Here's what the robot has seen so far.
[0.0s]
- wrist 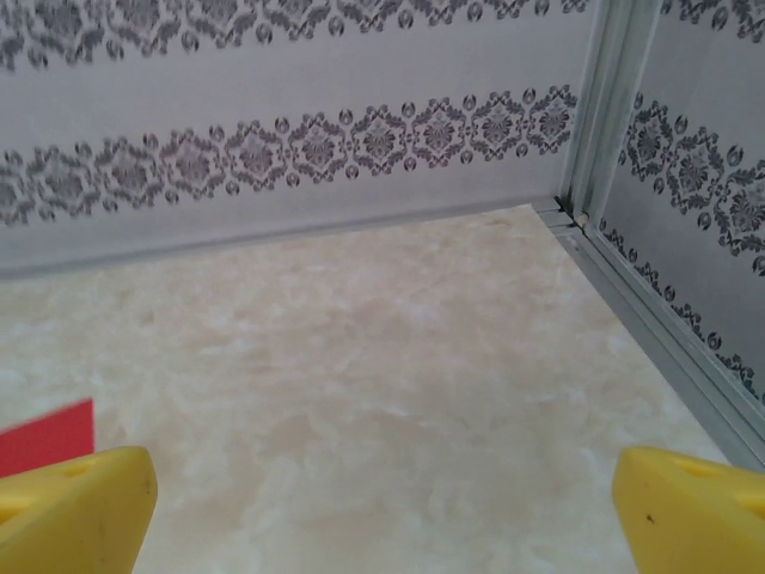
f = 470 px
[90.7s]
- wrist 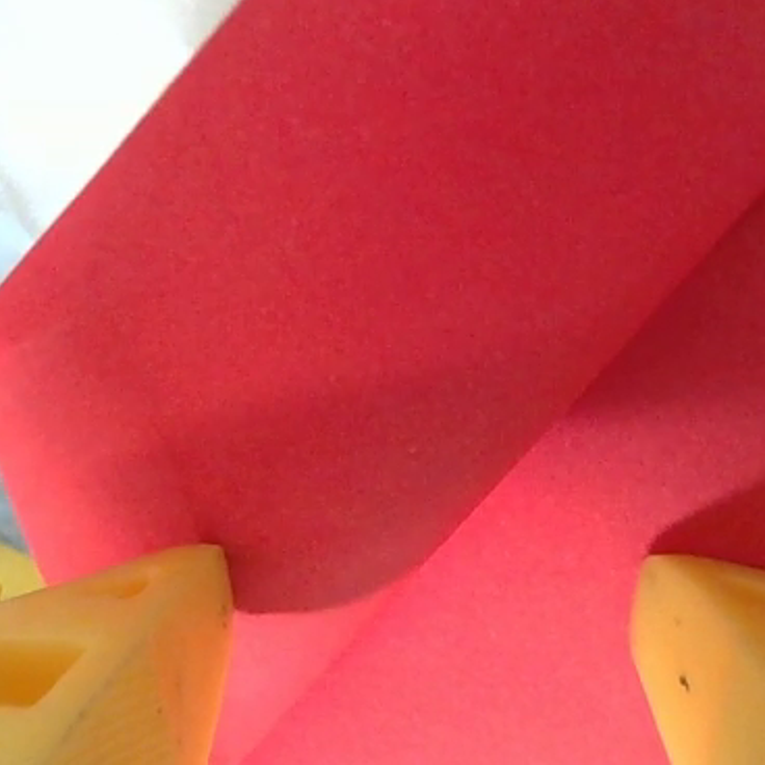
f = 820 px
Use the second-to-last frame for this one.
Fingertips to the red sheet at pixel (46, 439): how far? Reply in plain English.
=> The red sheet at pixel (46, 439) is 30 centimetres away.
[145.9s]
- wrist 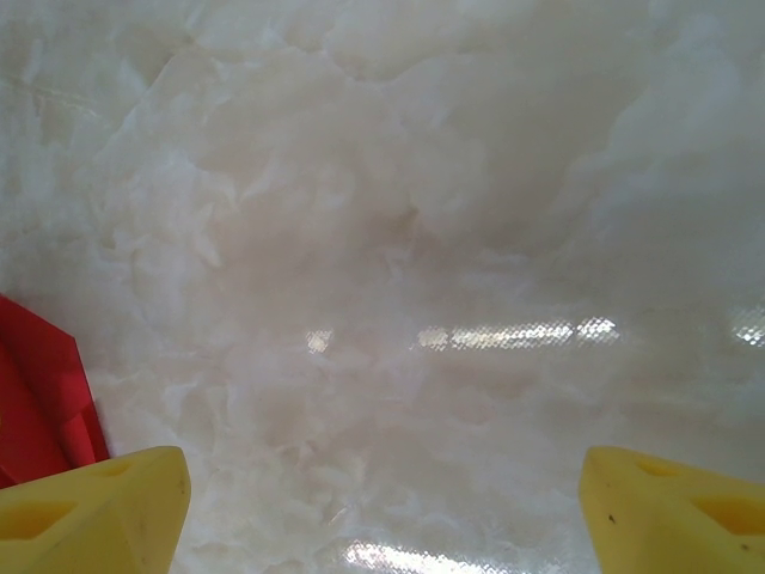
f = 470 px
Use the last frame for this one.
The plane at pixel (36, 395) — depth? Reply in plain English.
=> Close to 24 centimetres.
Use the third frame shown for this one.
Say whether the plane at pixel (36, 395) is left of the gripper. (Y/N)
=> Y.
